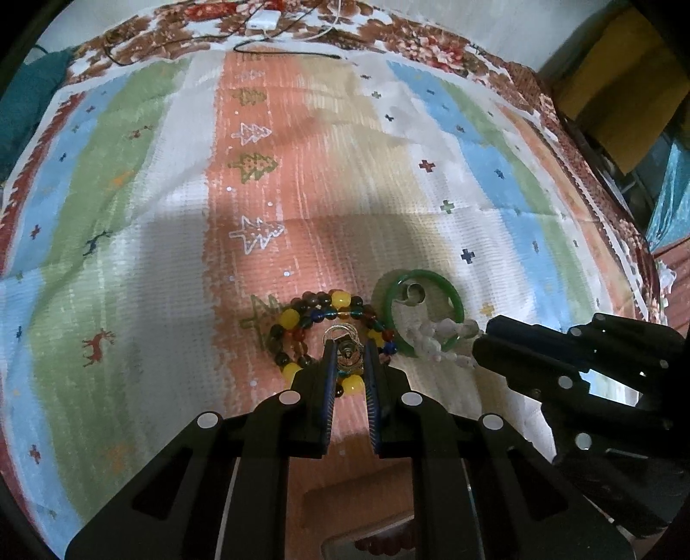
Is it the case that the point at [299, 437] lies farther from the camera than the point at [237, 292]?
no
Depth estimate for the point at [232, 298], please. Reply in plain English.
I'd estimate 0.170 metres.
What is the true 3D distance from the point at [136, 252] to the point at [190, 323]? Reply in plain English.
Around 0.074 metres, point to point.
Camera distance of the point at [299, 104]? Reply in plain English.
Depth: 0.269 metres.
What's the distance from my viewpoint to the point at [239, 397]? Reply in plain English.
Maybe 0.146 metres.
How long would a straight line from the point at [232, 298] to the point at [299, 437] be? Reply in plain English.
Estimated: 0.128 metres.
Tell me the distance between the point at [237, 292] and the point at [239, 397]. Reply in plain English.
I'd say 0.071 metres.
how far away is the point at [136, 252] from the camera in this shot
Reply in plain English.
0.152 metres from the camera.
